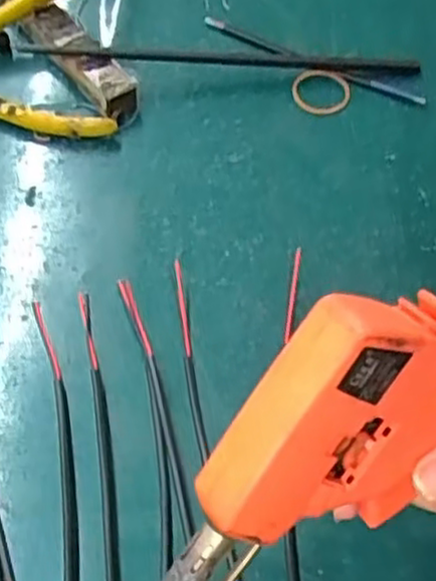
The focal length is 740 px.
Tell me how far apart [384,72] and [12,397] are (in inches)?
11.56

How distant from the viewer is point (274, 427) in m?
0.222

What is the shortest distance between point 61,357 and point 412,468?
187mm

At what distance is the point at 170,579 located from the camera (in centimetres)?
24.2

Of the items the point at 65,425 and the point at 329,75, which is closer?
the point at 65,425

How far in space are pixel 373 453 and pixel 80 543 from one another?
149 millimetres

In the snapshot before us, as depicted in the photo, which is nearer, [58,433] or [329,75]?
[58,433]

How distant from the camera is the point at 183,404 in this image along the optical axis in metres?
0.356

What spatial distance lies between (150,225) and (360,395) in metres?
0.214

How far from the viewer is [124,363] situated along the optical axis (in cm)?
36.2

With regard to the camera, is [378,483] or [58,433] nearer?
[378,483]

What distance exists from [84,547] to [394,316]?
6.98 inches

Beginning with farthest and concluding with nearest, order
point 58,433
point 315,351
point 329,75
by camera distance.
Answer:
point 329,75 > point 58,433 > point 315,351

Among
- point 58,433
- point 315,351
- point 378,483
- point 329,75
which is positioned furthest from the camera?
point 329,75

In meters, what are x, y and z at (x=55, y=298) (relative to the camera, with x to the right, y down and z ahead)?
(-0.084, 0.005, 0.383)

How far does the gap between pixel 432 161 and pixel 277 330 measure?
0.148 meters

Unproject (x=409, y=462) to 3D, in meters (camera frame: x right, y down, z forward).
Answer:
(0.064, 0.058, 0.246)

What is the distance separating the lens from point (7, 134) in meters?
0.439

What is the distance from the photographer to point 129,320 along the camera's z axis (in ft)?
1.232

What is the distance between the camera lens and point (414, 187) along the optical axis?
0.435 meters

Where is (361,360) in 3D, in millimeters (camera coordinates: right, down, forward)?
(41, 21, 217)

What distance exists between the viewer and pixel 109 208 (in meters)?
0.414

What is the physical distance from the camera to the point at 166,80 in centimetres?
46.2
